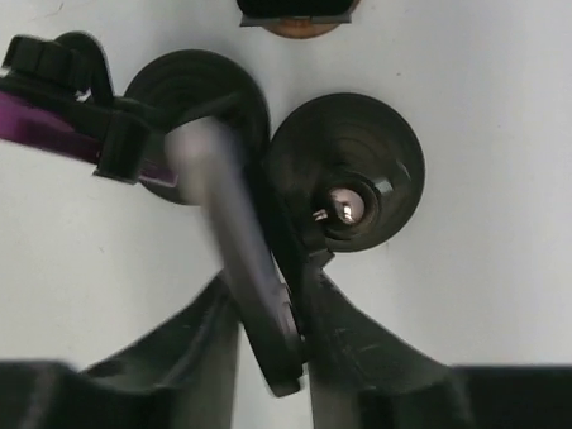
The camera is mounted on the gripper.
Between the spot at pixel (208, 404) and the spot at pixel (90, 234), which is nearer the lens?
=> The spot at pixel (208, 404).
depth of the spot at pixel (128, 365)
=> 7.4cm.
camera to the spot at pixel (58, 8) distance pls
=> 36.3cm.
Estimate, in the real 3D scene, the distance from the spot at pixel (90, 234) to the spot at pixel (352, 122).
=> 21.9cm.
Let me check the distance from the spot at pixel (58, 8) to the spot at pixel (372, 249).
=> 29.5cm.
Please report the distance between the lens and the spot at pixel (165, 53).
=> 36.0cm.
